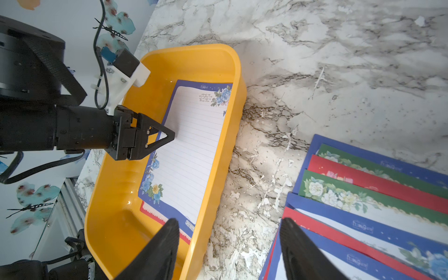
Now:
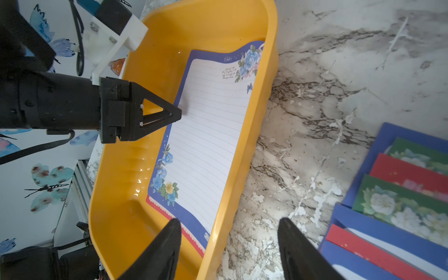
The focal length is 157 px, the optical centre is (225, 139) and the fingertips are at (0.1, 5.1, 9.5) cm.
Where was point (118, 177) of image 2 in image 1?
[114, 188]
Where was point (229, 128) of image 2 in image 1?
[208, 139]
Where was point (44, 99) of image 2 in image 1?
[74, 128]
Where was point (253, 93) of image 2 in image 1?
[226, 117]
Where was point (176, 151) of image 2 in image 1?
[162, 158]
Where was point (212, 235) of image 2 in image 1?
[196, 226]
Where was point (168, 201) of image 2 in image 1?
[154, 200]
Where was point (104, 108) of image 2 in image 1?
[120, 134]
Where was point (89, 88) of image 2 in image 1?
[106, 118]
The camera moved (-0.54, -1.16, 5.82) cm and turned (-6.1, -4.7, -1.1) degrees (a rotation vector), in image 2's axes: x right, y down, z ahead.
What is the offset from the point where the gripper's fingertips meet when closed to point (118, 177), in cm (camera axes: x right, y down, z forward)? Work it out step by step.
Match in image 1: (114, 188)
Lens distortion: small
With the camera's turn undone = (114, 188) rotated by (6.1, 4.7, 1.1) degrees = (134, 166)
Disparity in x = 134 - 118 = 16 px
Pixels from centre = 134 - 225 = -91 px
Depth = (focal length · move right - pixels from centre · move ahead) / disparity = (157 · (-0.54) - (-91) · 5.82) / 16 = (-84.78 - (-529.62)) / 16 = 444.84 / 16 = 27.8 cm
Right of the camera ≈ -18.9 cm
Down from the camera ≈ 6.3 cm
Offset = (right, down, depth) - fingertips = (-18.9, 6.3, 27.8) - (0.1, 5.1, 9.5) = (-19.0, 1.2, 18.3) cm
Between the fingers? no
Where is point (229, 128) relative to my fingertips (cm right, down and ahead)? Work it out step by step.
Match in image 1: (208, 139)
Lens distortion: small
With the camera's turn undone = (208, 139) rotated by (6.1, 4.7, 1.1) degrees = (221, 122)
Disparity in x = 221 - 229 = -8 px, too small to triangulate
Depth ≈ 21.5 cm
Right of the camera ≈ 0.6 cm
Down from the camera ≈ -1.3 cm
Offset = (right, down, depth) - fingertips = (0.6, -1.3, 21.5) - (0.1, 5.1, 9.5) = (0.5, -6.4, 12.0) cm
Between the fingers? no
